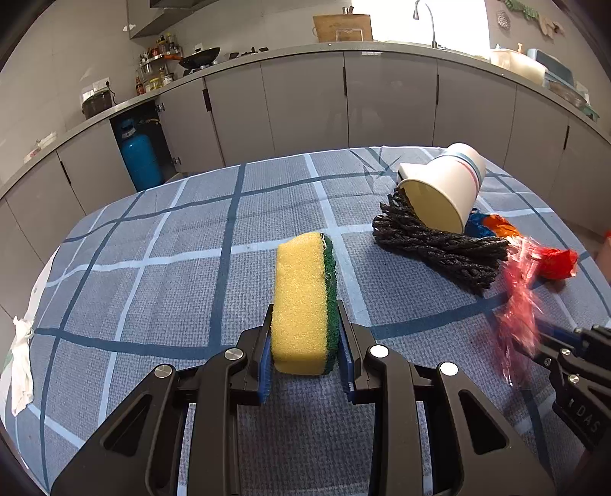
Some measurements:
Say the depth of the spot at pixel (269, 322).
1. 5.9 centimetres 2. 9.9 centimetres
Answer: 2
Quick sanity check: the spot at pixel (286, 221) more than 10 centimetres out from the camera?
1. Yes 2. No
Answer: 1
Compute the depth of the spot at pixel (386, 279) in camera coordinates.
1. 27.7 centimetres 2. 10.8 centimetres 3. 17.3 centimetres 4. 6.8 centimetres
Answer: 3
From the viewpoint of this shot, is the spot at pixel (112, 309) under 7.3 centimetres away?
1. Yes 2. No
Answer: 2
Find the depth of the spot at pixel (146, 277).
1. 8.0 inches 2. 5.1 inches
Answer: 1
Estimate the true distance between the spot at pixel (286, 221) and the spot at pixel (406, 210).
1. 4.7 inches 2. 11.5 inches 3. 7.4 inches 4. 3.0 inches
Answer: 1
